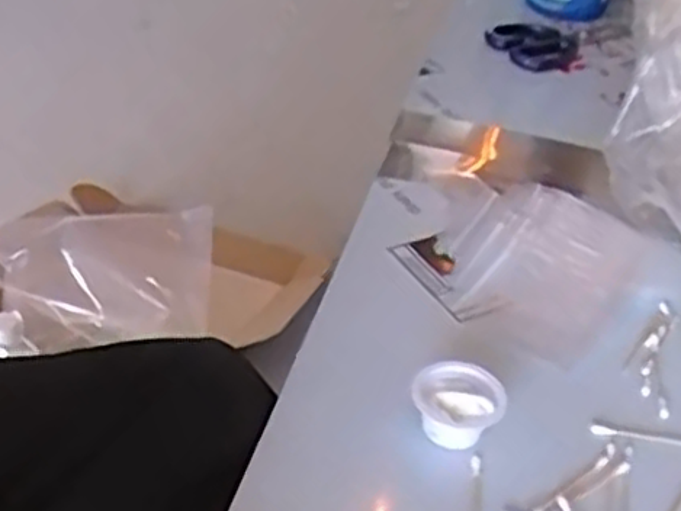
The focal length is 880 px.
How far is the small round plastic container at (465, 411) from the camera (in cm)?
53.0
